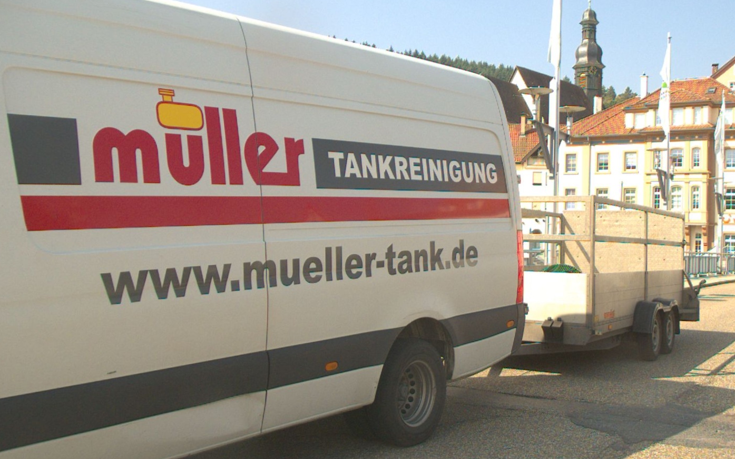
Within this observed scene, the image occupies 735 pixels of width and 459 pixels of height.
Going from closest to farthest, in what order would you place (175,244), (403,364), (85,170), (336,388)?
(85,170) → (175,244) → (336,388) → (403,364)

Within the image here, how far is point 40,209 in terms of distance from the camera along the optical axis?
3717 millimetres

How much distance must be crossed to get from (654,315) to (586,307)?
161cm

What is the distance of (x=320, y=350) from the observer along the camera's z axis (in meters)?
4.95

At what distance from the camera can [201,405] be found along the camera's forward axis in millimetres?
4278

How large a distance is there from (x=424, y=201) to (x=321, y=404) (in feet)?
4.95

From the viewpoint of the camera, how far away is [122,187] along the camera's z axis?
4.06 meters

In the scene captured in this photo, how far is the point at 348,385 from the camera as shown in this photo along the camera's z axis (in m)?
5.19

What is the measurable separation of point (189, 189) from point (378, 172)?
4.74 feet

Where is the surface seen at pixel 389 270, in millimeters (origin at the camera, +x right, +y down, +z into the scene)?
(143, 248, 5479)

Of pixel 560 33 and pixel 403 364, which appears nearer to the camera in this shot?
pixel 403 364

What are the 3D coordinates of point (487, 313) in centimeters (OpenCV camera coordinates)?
(90, 60, 636)

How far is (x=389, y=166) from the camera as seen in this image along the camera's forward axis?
5.55 meters

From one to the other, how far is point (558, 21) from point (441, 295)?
15669 millimetres

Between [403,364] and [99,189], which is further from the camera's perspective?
[403,364]

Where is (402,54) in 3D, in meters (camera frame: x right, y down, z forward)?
(0.25, -1.18, 5.97)

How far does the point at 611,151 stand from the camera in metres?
71.0

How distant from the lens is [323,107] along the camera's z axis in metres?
5.12

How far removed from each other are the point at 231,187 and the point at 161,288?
0.68m

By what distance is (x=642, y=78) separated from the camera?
74.8 m

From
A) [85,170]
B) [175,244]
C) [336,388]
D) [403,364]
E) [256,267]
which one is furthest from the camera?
[403,364]

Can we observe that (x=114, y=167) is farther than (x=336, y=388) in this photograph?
No

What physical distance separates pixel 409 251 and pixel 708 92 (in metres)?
72.6
